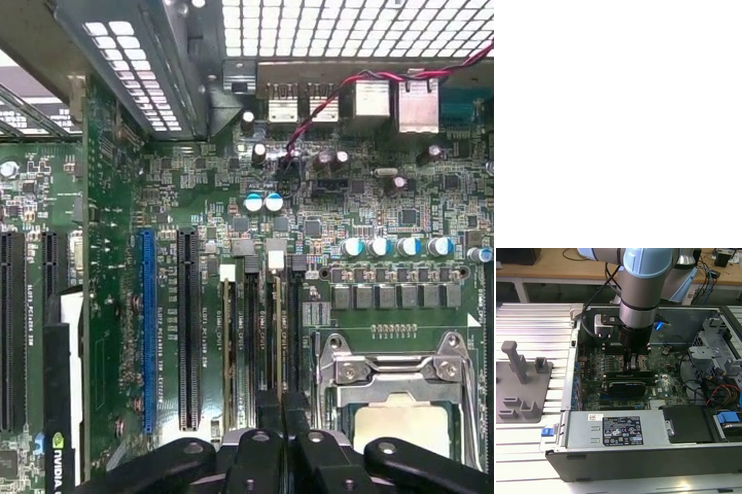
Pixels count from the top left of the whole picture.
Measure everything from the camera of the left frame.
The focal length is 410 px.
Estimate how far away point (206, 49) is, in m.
0.15
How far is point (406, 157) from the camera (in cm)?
19.3
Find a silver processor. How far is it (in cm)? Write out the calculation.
Location: (394, 422)
Opposite edges: (354, 421), (448, 426)
Size in the image = sqrt((448 - 354)**2 + (426 - 421)**2) = 94 px
Actual size ~ 4.3 cm
Distance = focal length * actual size / size in the image = 410 * 4.3 / 94 = 18.8 cm
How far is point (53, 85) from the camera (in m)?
0.13
